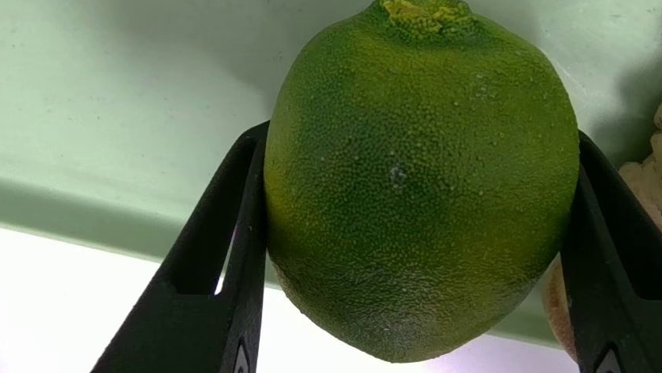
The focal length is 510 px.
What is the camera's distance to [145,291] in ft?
0.273

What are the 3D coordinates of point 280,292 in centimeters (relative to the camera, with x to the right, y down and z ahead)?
(-1.8, 3.8, 18.7)

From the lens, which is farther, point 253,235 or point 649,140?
point 649,140

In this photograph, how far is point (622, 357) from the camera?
76 millimetres

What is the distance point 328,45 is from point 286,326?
0.134 m

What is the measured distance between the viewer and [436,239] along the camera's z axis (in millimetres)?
85

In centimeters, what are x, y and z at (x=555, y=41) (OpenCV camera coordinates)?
(5.5, -3.5, 11.8)

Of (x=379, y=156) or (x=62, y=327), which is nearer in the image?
(x=379, y=156)

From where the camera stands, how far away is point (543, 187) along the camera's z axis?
0.088m

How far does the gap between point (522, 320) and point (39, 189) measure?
0.165m

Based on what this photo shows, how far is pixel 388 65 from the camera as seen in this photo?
86mm

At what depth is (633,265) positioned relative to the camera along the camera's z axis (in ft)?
0.296

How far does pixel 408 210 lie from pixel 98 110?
0.099 metres

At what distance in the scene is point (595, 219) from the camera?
90 mm

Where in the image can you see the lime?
(419, 172)

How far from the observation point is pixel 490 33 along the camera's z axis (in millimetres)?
92

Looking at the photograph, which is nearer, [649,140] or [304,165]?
[304,165]

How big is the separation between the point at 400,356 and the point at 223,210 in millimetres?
45
